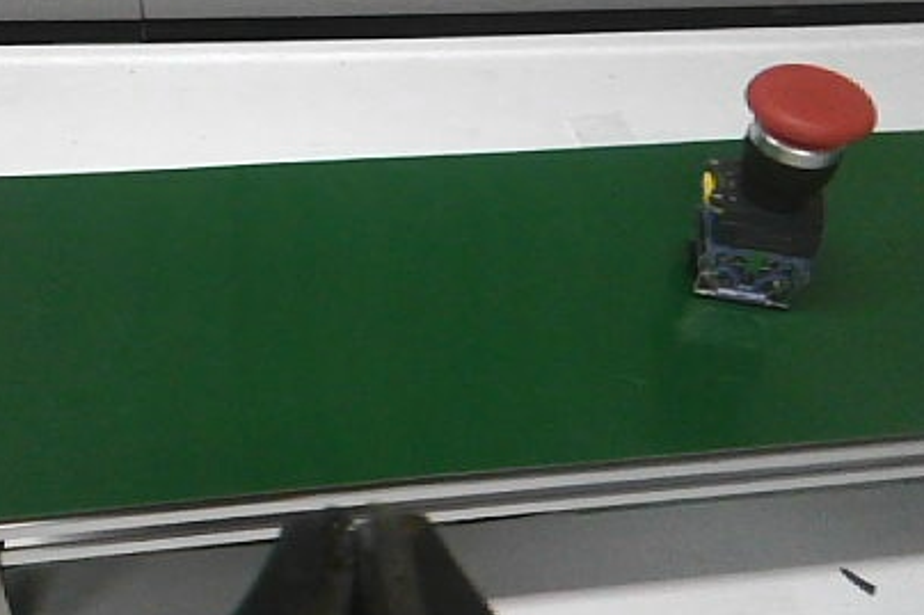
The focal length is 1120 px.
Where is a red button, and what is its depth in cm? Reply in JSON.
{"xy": [813, 108], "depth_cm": 34.8}
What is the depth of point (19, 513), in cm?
31.2
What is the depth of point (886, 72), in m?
0.629
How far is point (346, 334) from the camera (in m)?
0.368
